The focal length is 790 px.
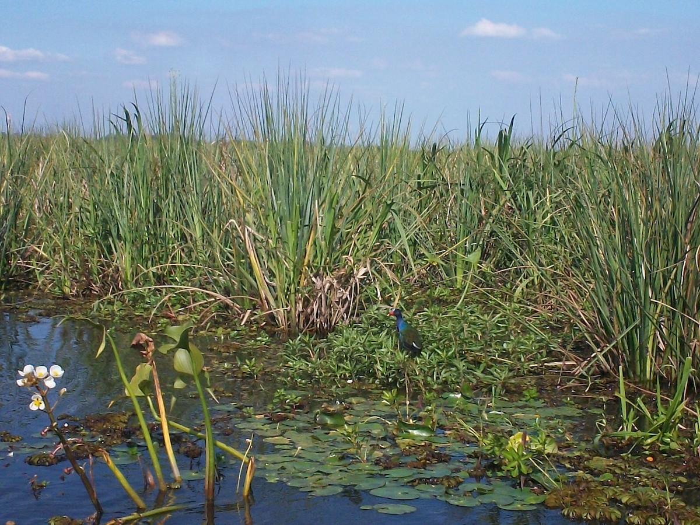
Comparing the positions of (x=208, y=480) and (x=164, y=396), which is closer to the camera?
(x=208, y=480)

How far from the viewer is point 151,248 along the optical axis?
6.04m

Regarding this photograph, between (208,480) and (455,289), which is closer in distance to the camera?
(208,480)

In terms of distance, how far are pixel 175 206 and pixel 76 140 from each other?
140 centimetres

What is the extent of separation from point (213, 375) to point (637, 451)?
232cm

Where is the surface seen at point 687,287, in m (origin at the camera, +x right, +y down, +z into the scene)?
(1.61, 0.12, 3.79)

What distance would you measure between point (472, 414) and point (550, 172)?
2.79m

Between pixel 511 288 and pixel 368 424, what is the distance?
91.3 inches

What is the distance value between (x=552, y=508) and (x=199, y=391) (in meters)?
1.33

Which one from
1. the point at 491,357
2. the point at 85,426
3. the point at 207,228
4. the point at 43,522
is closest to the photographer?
the point at 43,522

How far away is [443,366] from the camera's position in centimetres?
436

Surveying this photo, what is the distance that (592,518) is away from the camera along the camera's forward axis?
2.76m

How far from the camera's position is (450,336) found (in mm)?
4645

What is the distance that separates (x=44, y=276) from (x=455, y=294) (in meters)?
3.30

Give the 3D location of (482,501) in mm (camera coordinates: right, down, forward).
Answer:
(480, 867, 2875)

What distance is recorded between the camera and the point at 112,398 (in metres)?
4.05

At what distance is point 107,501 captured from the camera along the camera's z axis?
2885 mm

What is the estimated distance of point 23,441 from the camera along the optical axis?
3445 millimetres

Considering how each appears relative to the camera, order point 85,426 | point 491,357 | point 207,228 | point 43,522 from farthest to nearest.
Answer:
point 207,228 > point 491,357 > point 85,426 > point 43,522

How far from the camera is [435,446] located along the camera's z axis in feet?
11.2

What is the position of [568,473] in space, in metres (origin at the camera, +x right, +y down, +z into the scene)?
(0.86, 0.83, 3.10)

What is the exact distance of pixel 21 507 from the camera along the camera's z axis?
283 centimetres

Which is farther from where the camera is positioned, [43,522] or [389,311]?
[389,311]
